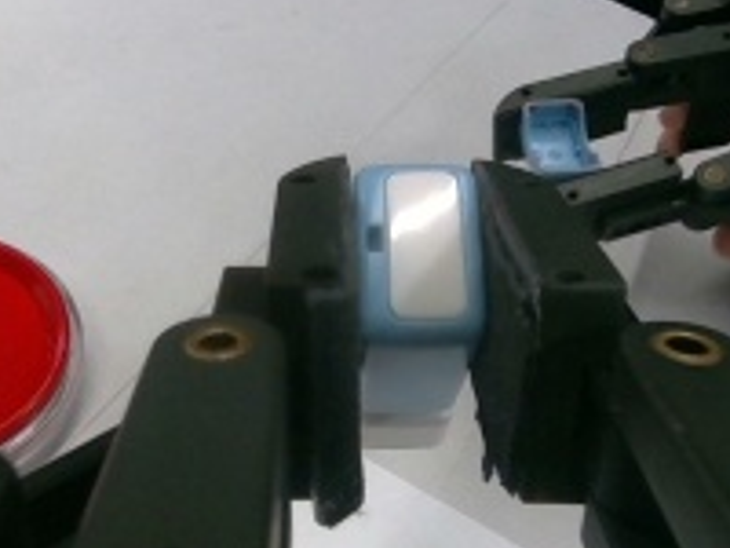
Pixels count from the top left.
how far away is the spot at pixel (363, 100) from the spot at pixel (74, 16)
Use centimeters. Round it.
roughly 12 cm
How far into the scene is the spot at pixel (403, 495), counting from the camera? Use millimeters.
223 mm or so.
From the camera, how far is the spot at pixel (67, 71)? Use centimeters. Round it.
Close to 31 cm.
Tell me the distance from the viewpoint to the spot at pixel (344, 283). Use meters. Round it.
Maybe 0.09 m.
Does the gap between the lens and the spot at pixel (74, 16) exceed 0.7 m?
No
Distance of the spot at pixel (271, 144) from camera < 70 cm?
Yes
